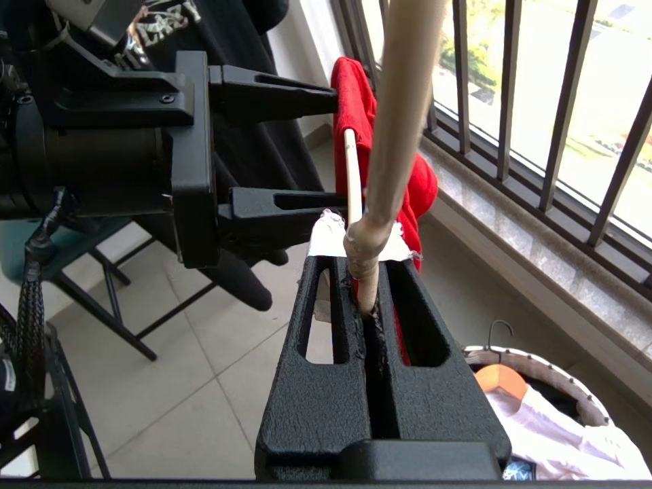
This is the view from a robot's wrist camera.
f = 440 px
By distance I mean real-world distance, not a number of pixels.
the spot at [536, 438] / the spot at [477, 225] distance	21 inches
the spot at [142, 357] camera depth	60 inches
the spot at [498, 386] camera depth	34 inches
depth at the spot at [181, 384]	55 inches
the spot at [584, 32] / the spot at [142, 357] distance	59 inches
the spot at [536, 438] camera distance	31 inches
